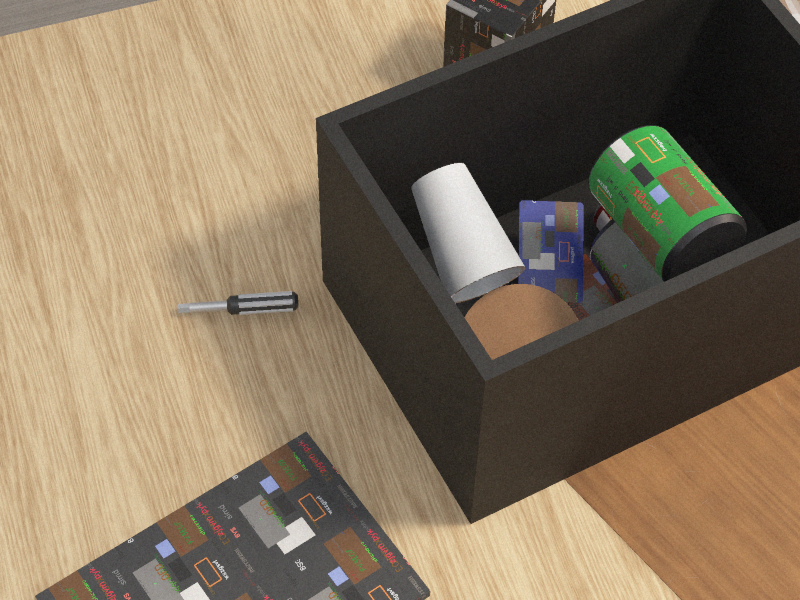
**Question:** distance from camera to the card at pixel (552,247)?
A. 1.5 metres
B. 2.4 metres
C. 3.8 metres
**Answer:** A

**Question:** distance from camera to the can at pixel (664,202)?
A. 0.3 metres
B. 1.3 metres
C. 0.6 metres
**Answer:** B

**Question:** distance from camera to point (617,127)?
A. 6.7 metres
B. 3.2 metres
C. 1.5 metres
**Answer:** C

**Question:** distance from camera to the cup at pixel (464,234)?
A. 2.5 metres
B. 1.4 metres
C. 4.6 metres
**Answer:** B

